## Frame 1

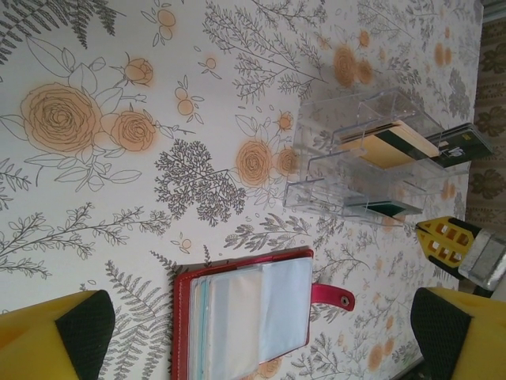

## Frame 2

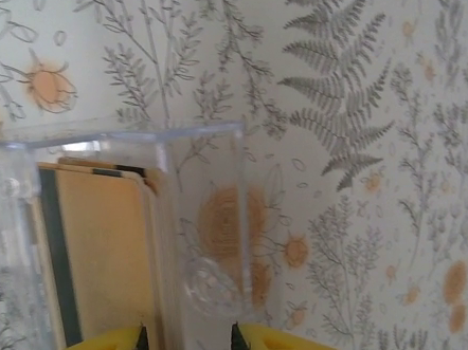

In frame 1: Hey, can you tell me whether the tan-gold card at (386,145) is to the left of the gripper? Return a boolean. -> false
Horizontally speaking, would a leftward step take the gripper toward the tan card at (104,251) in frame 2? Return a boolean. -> true
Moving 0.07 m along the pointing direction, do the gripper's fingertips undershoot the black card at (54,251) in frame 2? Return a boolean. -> false
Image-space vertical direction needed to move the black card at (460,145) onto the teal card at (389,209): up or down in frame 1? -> down
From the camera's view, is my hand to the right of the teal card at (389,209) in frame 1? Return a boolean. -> false
